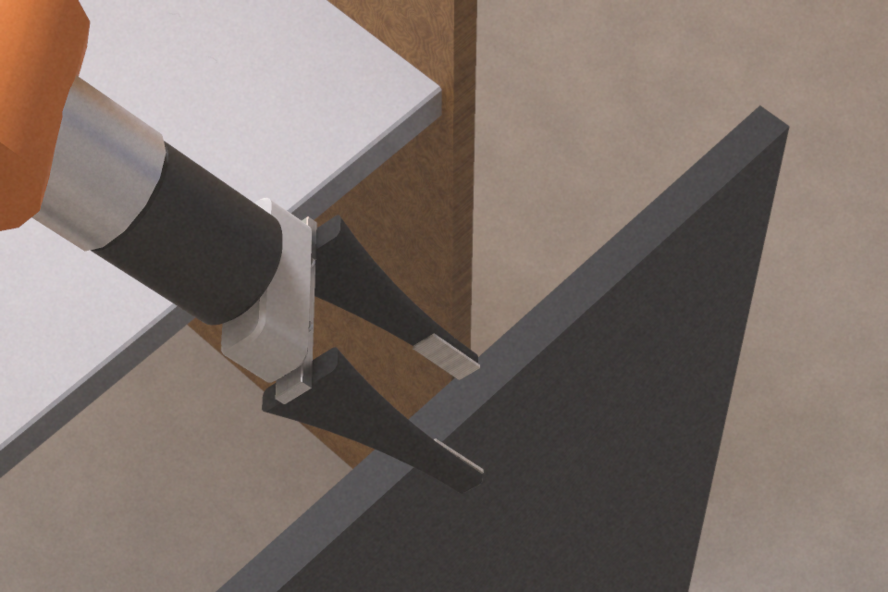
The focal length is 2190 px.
deeper of the spot at (294, 529) and the spot at (88, 111): spot at (294, 529)
more distant: the spot at (875, 218) or the spot at (67, 24): spot at (875, 218)
the spot at (170, 299) distance from viewpoint (mm): 853
the spot at (170, 299) → the spot at (37, 3) length (mm): 132
the spot at (875, 218) ↔ the spot at (67, 24) distance (mm): 1390
depth of the spot at (0, 138) (mm): 754
the spot at (37, 3) distance from viewpoint (mm): 786
